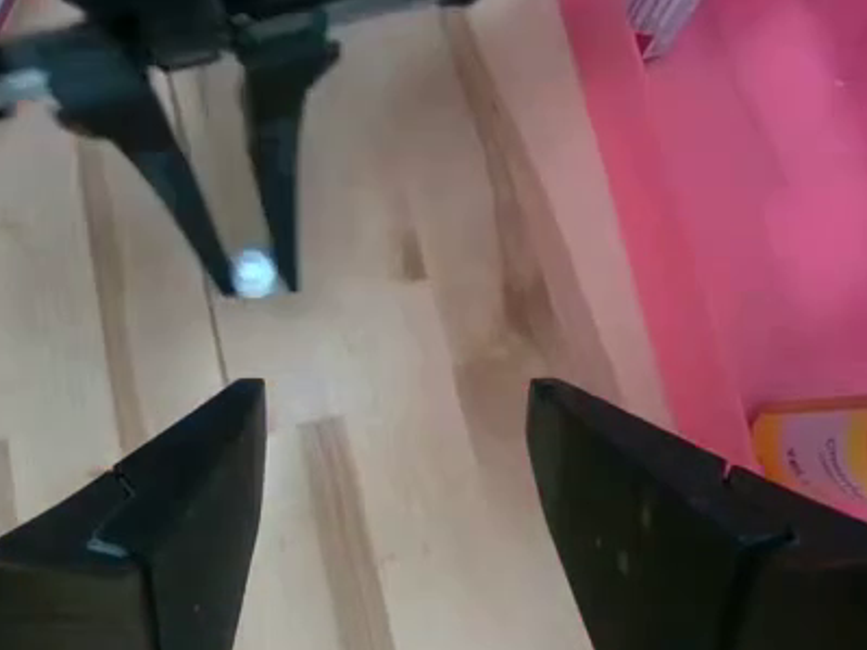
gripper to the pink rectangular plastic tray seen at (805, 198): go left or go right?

right

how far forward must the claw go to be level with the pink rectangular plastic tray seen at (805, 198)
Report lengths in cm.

around 17.6 centimetres

